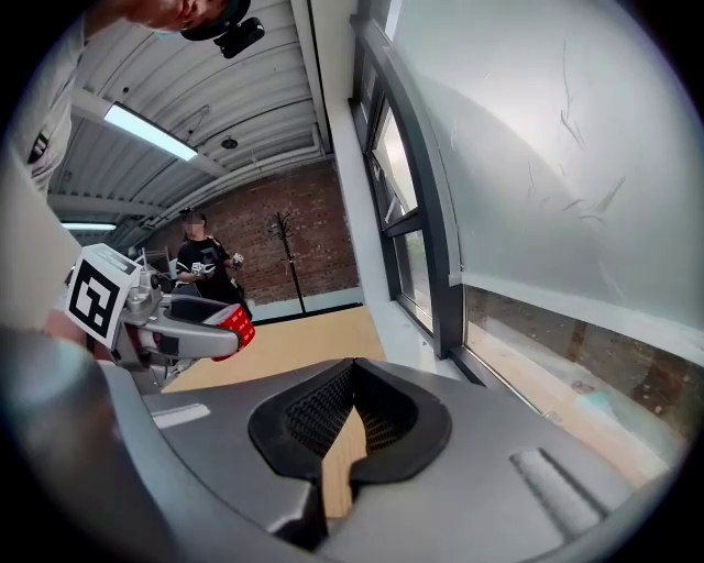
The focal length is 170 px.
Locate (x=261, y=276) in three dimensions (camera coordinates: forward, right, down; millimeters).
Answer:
(2625, -1568, -25)

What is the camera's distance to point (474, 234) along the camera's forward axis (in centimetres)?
49.6

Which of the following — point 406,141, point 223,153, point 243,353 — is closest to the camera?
point 243,353

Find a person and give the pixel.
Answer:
(204, 264)

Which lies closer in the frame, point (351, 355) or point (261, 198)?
point (351, 355)

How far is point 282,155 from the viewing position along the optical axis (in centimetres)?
192.3

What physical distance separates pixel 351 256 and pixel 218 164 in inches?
106.52

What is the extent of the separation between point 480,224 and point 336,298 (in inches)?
97.08

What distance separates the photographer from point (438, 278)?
613mm

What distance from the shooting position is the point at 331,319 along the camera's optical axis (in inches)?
23.14

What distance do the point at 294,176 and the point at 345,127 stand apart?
1382 millimetres

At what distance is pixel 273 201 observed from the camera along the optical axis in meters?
2.413

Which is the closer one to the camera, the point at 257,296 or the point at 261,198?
the point at 261,198

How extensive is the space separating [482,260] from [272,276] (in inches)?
110.66

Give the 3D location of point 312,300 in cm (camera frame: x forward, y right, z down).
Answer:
(274.8, -67.9, 38.6)

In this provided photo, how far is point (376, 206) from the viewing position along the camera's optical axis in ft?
4.683

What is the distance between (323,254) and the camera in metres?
2.622

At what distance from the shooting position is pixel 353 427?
177 mm
